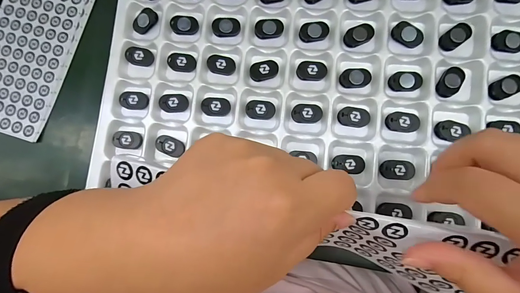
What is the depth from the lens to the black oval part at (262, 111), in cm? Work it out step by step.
Edges: (245, 108), (275, 112)
Actual span across the line of sight ≈ 3.0 cm
Span in the image = √((275 - 245)² + (112 - 108)²) = 30 px
Focal length ≈ 280 px
Distance = focal length × actual span / span in the image = 280 × 3.0 / 30 = 28.0 cm
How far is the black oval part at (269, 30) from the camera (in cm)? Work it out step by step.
Edges: (254, 28), (283, 28)
Actual span across the line of sight ≈ 2.9 cm
Span in the image = 283 - 254 = 29 px
Distance = focal length × actual span / span in the image = 280 × 2.9 / 29 = 28.0 cm
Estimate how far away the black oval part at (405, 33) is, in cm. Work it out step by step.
Edges: (393, 27), (421, 43)
Actual span across the line of sight ≈ 3.0 cm
Span in the image = √((421 - 393)² + (43 - 27)²) = 32 px
Distance = focal length × actual span / span in the image = 280 × 3.0 / 32 = 26.2 cm
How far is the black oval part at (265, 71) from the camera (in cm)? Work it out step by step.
Edges: (249, 74), (278, 67)
Actual span across the line of sight ≈ 3.0 cm
Span in the image = √((278 - 249)² + (74 - 67)²) = 30 px
Distance = focal length × actual span / span in the image = 280 × 3.0 / 30 = 28.0 cm
